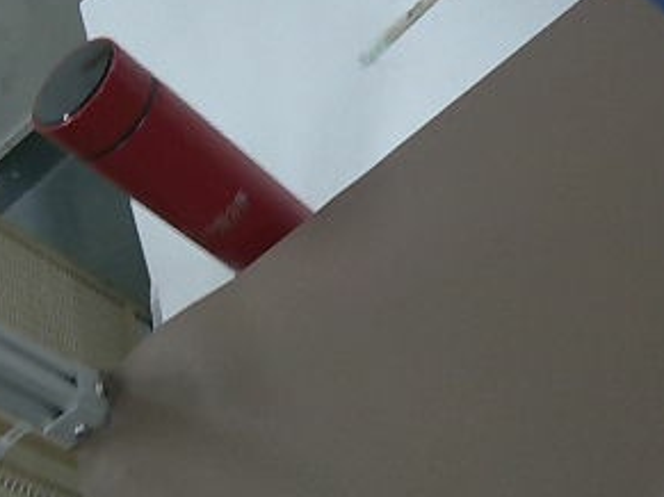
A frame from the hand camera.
depth of the red bottle near (165, 160): 22.1 in
pixel (336, 94) range from camera: 33.4 in
depth separation pixel (646, 213) to pixel (112, 388): 6.6 in
pixel (546, 115) z-depth: 21.8 in
